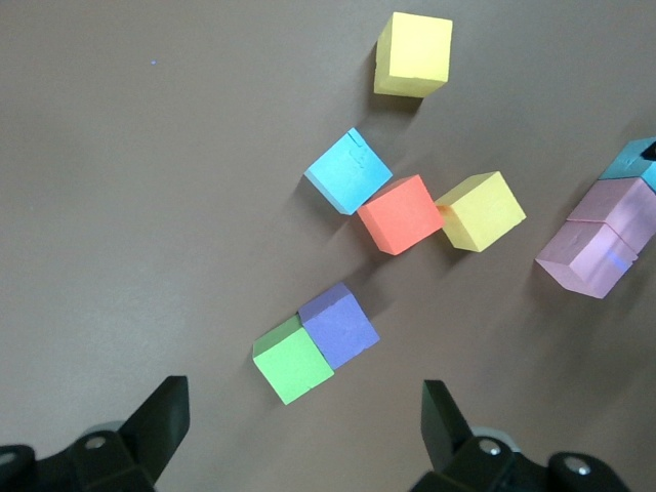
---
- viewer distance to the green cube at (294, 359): 39.7 centimetres
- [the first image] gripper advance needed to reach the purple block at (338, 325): 23.3 centimetres
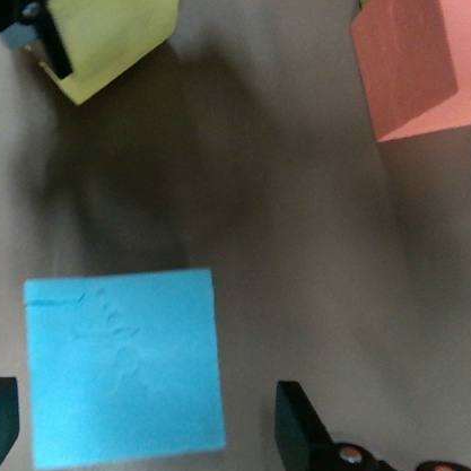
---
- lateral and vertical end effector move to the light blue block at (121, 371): left by 0.7 centimetres, up by 2.1 centimetres
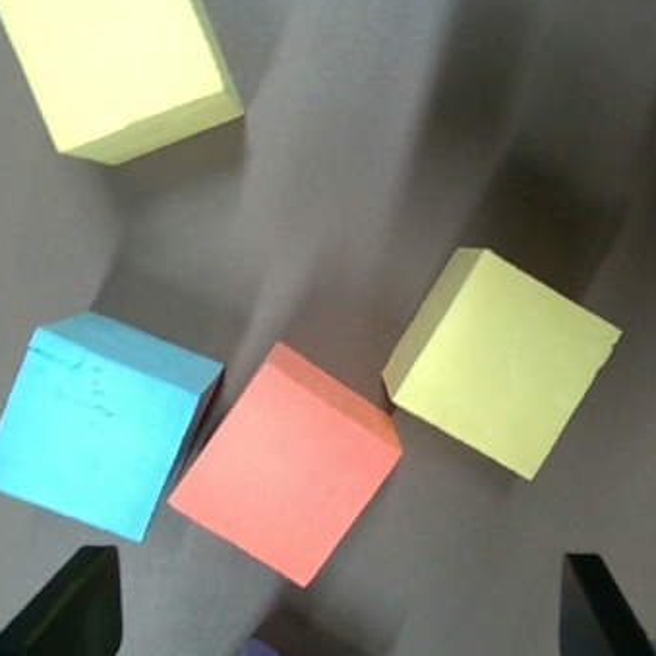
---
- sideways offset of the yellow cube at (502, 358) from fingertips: right by 5.1 centimetres
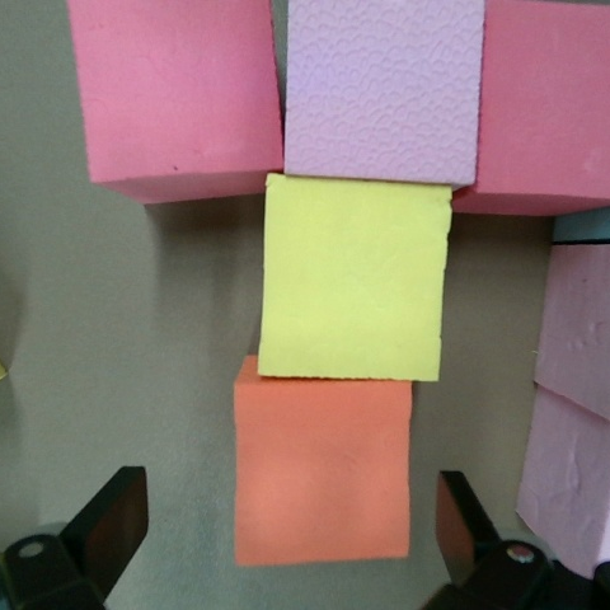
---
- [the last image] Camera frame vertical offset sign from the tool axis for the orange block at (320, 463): up
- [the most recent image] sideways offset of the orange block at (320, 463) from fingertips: right by 0.9 centimetres
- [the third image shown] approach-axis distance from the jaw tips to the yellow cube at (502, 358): 10.8 centimetres
